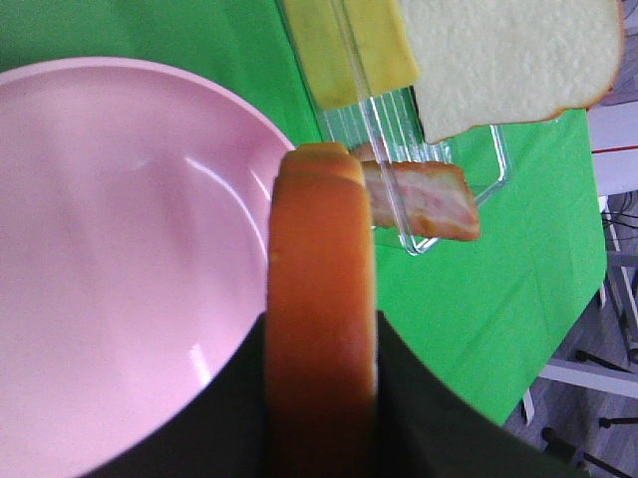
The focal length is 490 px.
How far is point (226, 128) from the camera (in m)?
0.234
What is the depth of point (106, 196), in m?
0.205
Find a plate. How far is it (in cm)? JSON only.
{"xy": [138, 168], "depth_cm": 21.3}
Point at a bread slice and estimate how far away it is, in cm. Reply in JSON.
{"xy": [320, 372], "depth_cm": 7.8}
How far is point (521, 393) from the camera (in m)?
0.479
